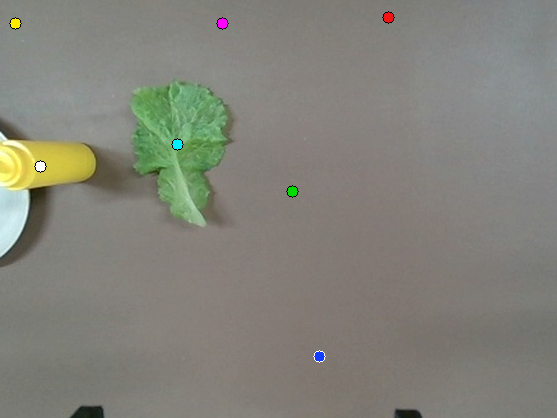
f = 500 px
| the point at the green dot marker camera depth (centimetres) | 59 |
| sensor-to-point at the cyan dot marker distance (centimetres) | 58 |
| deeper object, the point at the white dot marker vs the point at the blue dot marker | point at the blue dot marker |
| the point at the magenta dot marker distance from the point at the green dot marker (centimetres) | 21 |
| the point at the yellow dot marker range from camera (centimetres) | 60 |
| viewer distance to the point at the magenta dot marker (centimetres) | 58 |
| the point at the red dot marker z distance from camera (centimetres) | 57 |
